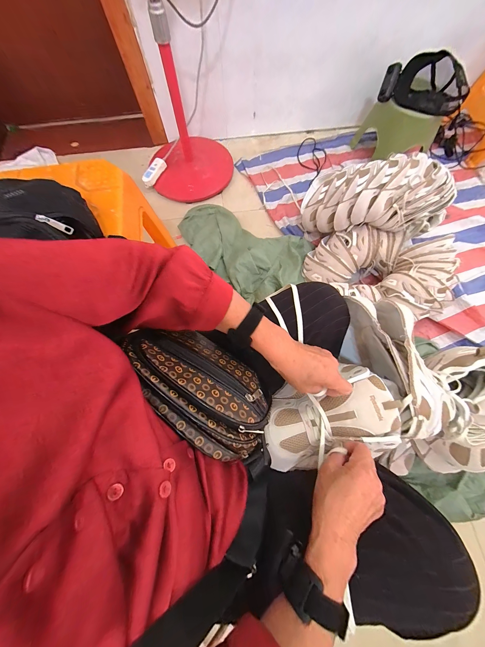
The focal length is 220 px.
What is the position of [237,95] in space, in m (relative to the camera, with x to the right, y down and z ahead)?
(-0.025, -1.104, 1.071)

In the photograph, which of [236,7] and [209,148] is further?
[209,148]

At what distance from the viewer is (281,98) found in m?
1.084

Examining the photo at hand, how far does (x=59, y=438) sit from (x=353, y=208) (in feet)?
2.732

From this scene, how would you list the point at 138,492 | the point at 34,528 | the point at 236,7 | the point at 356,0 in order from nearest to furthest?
the point at 34,528 → the point at 138,492 → the point at 236,7 → the point at 356,0

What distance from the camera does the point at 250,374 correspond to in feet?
1.111

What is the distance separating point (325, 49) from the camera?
970 millimetres

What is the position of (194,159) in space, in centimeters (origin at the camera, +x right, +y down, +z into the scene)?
(-25.3, -86.3, 116.3)

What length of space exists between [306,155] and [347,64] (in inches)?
14.54

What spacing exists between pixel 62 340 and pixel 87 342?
0.019 m

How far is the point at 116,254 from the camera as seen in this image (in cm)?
24.6

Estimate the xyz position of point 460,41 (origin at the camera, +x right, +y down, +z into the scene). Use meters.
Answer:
(0.945, -1.224, 0.961)

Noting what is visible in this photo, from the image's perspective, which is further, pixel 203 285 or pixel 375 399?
pixel 375 399

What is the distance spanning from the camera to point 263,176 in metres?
1.126

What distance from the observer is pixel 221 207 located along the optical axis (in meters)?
1.036

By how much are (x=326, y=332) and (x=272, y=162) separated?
114.4cm

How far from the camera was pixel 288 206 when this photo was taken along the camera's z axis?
3.370 feet

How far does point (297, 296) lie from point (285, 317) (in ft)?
0.145

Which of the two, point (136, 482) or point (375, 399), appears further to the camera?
point (375, 399)

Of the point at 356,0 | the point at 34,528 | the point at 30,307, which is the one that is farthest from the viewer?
the point at 356,0

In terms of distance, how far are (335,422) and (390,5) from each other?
1.571m

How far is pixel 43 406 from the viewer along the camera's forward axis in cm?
16.5

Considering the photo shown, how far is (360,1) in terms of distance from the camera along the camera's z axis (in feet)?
2.837
